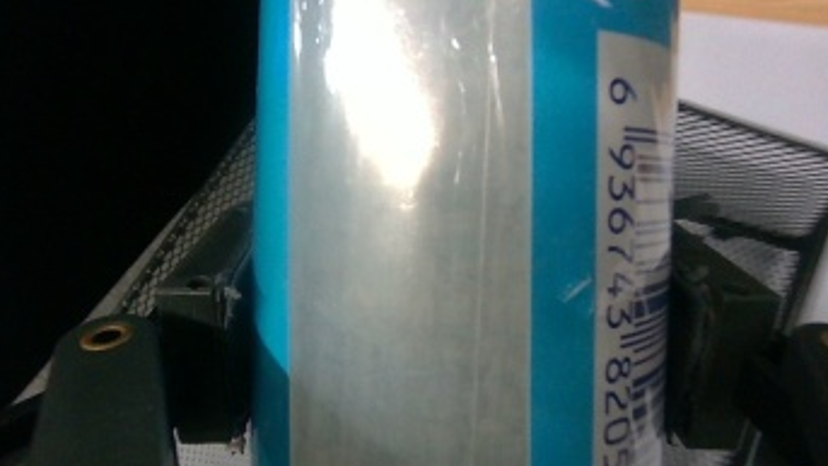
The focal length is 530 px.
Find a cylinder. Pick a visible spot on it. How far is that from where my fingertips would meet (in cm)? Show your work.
Where the fingertips would meet: pixel (426, 250), depth ≈ 11.2 cm
Cylinder: pixel (462, 191), depth ≈ 6.1 cm
Ahead = object depth − fingertip depth = 6.1 − 11.2 = -5.1 cm
Right of the fingertips ≈ 0.0 cm
Down from the fingertips ≈ -1.0 cm
Straight-line distance = √(ahead² + right² + down²) = √((-5.1)² + 0.0² + (-1.0)²) = 5.2 cm
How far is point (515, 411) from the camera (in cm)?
6.2
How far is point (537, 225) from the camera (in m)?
0.06
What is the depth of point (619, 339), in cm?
6.6
